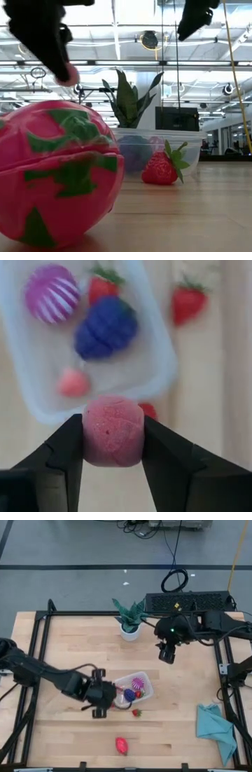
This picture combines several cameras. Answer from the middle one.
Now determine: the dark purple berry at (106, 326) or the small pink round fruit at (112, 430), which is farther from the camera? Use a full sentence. Of the dark purple berry at (106, 326) and the small pink round fruit at (112, 430), the more remote from the camera is the dark purple berry.
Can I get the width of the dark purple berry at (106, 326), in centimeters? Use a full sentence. The width of the dark purple berry at (106, 326) is 6.1 cm.
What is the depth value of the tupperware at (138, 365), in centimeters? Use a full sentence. The tupperware at (138, 365) sits 22.4 cm from the camera.
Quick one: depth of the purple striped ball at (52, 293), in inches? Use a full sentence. Seen from the camera, the purple striped ball at (52, 293) lies at a depth of 7.8 in.
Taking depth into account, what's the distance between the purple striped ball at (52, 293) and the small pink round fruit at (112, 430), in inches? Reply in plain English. Straight-line distance, the purple striped ball at (52, 293) to the small pink round fruit at (112, 430): 6.1 in.
